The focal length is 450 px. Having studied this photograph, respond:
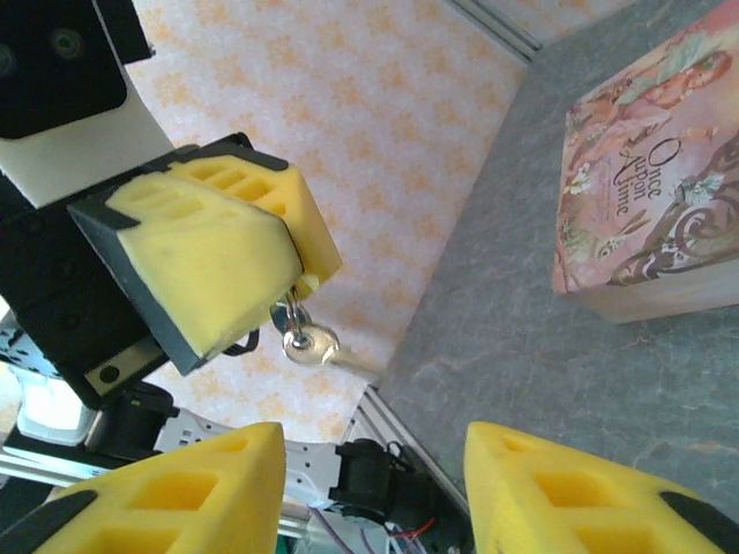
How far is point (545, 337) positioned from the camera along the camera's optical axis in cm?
52.4

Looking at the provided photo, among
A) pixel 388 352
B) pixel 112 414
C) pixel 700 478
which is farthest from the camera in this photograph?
pixel 388 352

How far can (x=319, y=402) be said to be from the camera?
854 millimetres

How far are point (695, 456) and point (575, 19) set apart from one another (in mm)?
719

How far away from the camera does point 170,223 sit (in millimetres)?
104

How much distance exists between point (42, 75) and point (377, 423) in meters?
0.734

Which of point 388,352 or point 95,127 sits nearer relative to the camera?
point 95,127

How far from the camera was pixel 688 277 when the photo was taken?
0.335 metres

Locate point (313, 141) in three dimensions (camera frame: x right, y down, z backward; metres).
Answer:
(-0.106, -0.230, -0.787)

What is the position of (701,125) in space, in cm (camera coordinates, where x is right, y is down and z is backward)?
(25.8, -11.7, -35.2)

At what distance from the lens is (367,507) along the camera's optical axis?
19.46 inches

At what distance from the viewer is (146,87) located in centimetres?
69.4

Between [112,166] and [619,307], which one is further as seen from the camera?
[619,307]

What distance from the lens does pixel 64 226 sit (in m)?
0.139

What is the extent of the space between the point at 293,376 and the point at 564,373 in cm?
50.4

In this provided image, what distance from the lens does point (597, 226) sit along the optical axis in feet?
1.331

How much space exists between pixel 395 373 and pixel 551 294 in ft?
1.152

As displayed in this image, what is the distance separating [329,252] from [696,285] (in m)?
0.345

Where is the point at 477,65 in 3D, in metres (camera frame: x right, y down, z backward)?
(0.199, -0.400, -0.864)

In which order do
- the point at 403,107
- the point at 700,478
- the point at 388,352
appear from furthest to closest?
1. the point at 388,352
2. the point at 403,107
3. the point at 700,478

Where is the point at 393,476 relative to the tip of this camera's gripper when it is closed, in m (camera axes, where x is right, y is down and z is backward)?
(0.022, 0.204, -0.437)

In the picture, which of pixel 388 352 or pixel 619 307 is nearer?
pixel 619 307

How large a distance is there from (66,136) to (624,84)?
48.8 cm

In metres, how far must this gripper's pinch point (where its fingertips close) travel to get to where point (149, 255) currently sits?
0.065

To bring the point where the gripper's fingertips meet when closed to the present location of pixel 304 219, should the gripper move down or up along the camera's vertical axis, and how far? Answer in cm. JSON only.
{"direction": "up", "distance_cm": 4.8}

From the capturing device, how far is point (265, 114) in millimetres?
756

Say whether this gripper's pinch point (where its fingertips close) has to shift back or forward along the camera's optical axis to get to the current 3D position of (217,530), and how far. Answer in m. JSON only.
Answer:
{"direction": "back", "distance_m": 0.036}
